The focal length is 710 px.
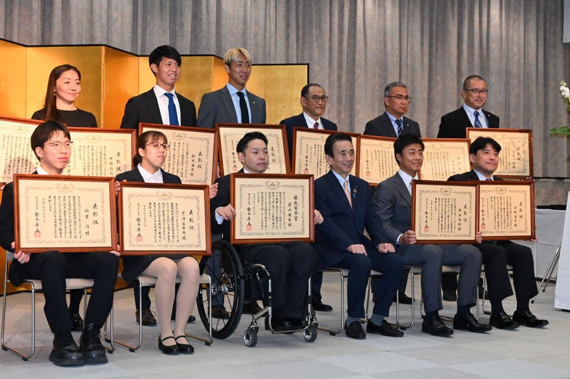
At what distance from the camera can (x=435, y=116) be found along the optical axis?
9516 mm

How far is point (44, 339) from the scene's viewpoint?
4105 mm

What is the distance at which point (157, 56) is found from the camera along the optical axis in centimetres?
480

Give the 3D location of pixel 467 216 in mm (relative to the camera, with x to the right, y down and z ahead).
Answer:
(1194, 173, 4660)

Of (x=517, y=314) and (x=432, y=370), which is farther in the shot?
(x=517, y=314)

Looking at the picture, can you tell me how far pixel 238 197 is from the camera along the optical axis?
161 inches

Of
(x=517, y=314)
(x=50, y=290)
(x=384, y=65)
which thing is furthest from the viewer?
(x=384, y=65)

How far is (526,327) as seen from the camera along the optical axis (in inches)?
187

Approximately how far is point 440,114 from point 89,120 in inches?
233

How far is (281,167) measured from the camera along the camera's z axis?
4785mm

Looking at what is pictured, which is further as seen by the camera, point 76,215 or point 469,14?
point 469,14

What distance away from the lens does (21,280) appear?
142 inches

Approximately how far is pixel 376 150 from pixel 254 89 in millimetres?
2217

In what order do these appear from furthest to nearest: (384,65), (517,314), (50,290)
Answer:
(384,65)
(517,314)
(50,290)

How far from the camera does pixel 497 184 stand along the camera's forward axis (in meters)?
4.88

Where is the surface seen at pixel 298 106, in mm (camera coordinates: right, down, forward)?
(137, -826, 7121)

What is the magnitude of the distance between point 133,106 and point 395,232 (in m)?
1.92

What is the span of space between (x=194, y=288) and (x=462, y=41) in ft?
22.9

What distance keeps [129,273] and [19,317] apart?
135 centimetres

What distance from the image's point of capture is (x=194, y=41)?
7.99m

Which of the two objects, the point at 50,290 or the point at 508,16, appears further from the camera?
the point at 508,16

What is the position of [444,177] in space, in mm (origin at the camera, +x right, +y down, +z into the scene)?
(1214, -91, 5426)

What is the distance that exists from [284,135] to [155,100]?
0.91 meters
